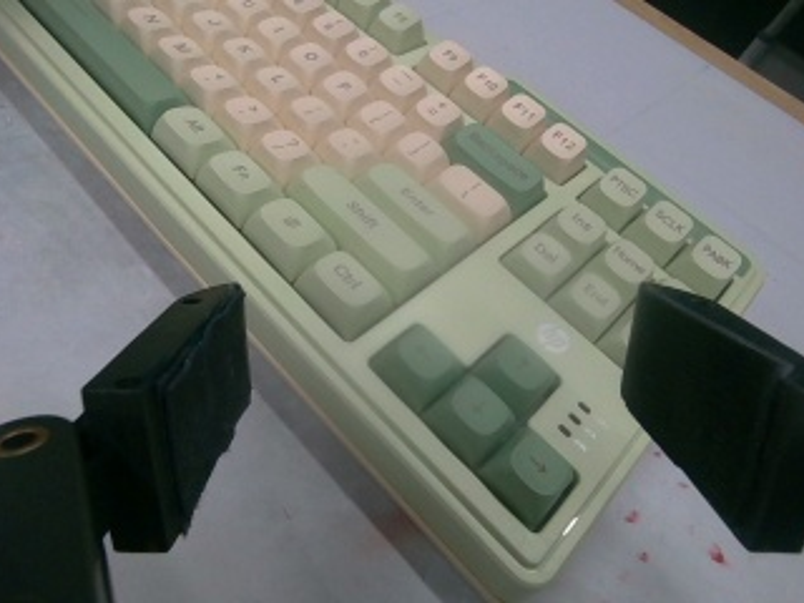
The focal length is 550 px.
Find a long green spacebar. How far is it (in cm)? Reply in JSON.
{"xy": [141, 89], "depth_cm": 17.1}
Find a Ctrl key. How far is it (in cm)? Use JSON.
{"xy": [337, 285], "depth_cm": 14.6}
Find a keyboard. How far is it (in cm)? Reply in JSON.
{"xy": [360, 177], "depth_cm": 17.3}
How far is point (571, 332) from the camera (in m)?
0.161
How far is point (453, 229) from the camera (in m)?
0.166
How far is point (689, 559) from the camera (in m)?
0.157
